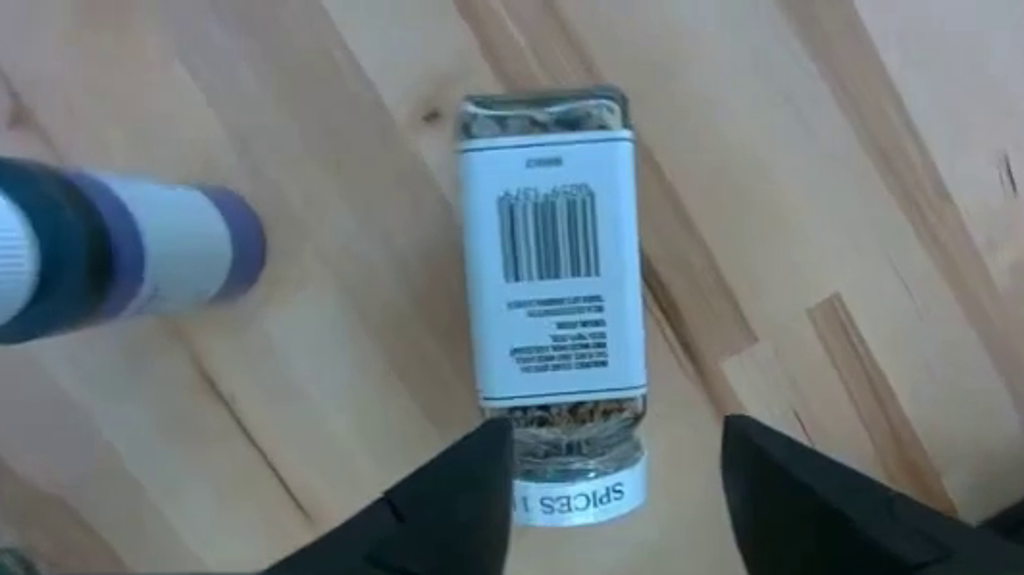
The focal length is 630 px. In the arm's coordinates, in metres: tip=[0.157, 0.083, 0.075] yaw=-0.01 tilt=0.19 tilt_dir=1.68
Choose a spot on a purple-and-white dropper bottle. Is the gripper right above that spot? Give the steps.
Purple-and-white dropper bottle: at (104, 247)
Where the gripper would land: (621, 386)
Error right in the image ≈ -0.102 m
Error up in the image ≈ 0.034 m
Image right, in the arm's axes = (cos(yaw), sin(yaw)) = (cos(-0.01), sin(-0.01)) = (1.000, -0.010)
Image up, in the arm's axes = (-sin(yaw), cos(yaw)) = (0.010, 1.000)
Move = error right * image right + error up * image up = -0.102 * (1.000, -0.010) + 0.034 * (0.010, 1.000) = (-0.102, 0.035) m
New position = tip + move = (0.157, 0.083) + (-0.102, 0.035) = (0.055, 0.118) m
Distance to move = sqrt((-0.102)^2 + 0.035^2) = 0.108 m
Lined up (within 0.02 m)? 0.108 >= 0.02, so no
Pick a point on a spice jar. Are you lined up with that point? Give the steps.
Spice jar: at (551, 327)
Where the gripper would land: (621, 386)
Error right in the image ≈ -0.016 m
Error up in the image ≈ 0.014 m
Image right, in the arm's axes = (cos(yaw), sin(yaw)) = (cos(-0.01), sin(-0.01)) = (1.000, -0.010)
Image up, in the arm's axes = (-sin(yaw), cos(yaw)) = (0.010, 1.000)
Move = error right * image right + error up * image up = -0.016 * (1.000, -0.010) + 0.014 * (0.010, 1.000) = (-0.016, 0.014) m
New position = tip + move = (0.157, 0.083) + (-0.016, 0.014) = (0.141, 0.097) m
Distance to move = sqrt((-0.016)^2 + 0.014^2) = 0.021 m
Lined up (within 0.02 m)? 0.021 >= 0.02, so no
